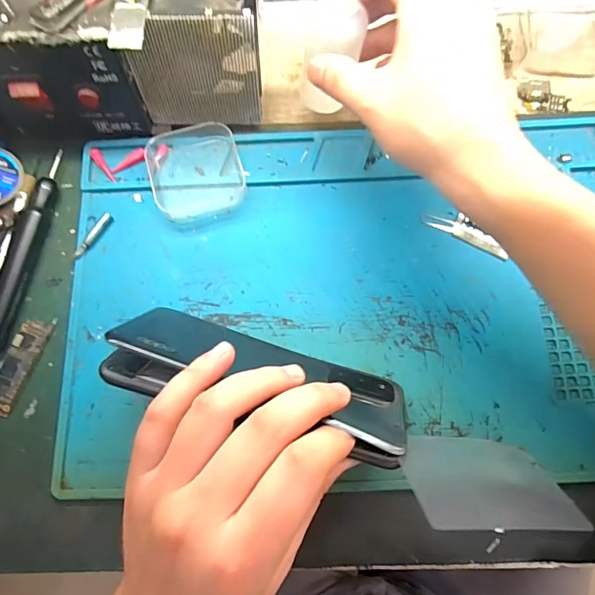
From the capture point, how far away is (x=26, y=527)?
0.796 ft

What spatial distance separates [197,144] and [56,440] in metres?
0.22

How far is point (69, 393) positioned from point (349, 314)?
188 mm

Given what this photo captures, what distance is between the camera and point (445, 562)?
0.24 metres

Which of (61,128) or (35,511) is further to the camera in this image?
(61,128)

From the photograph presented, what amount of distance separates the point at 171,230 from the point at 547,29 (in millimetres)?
334

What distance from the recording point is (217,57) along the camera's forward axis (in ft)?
0.92

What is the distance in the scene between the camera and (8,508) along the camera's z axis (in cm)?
24.6

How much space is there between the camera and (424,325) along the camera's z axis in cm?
28.3

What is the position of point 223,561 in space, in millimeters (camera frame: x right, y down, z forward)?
(-26, 95, 147)

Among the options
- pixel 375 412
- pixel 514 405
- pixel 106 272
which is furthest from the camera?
pixel 106 272

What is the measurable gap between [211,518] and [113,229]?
22.0 centimetres

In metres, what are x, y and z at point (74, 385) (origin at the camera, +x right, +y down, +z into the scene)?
(-0.143, 0.057, 0.270)

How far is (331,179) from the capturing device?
31.8 centimetres

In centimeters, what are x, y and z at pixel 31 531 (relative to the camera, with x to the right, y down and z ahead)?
(-15.8, 13.9, 24.2)

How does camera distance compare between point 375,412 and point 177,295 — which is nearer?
point 375,412

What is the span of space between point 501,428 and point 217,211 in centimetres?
23.4

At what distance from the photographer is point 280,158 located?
32.5 cm

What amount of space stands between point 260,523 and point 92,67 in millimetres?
271

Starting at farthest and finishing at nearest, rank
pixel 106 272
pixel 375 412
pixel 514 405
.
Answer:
pixel 106 272, pixel 514 405, pixel 375 412

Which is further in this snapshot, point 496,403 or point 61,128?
point 61,128

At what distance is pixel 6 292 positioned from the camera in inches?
11.02

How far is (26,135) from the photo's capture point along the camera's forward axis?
1.043 ft
